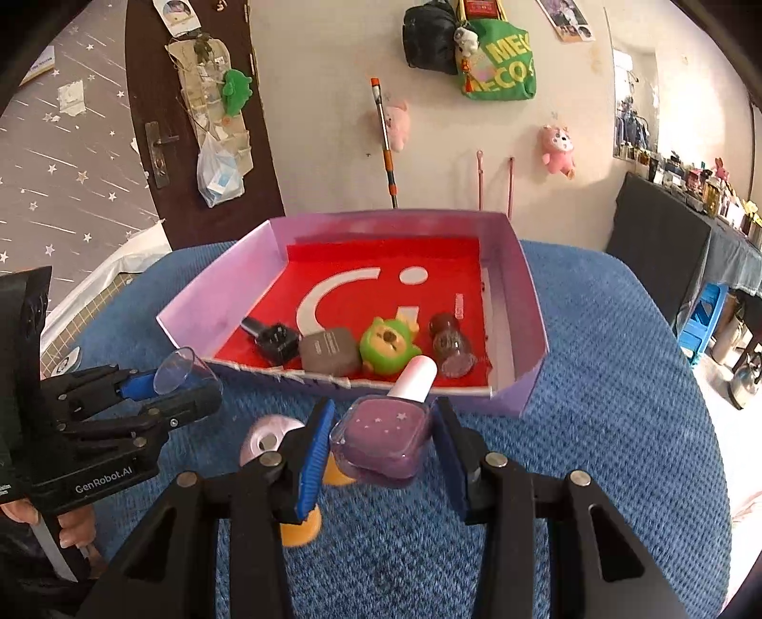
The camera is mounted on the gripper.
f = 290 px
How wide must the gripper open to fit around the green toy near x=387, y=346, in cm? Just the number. 4.1
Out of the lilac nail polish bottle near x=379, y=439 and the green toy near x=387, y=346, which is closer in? lilac nail polish bottle
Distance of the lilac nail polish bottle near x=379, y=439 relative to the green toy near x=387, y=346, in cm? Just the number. 11.4
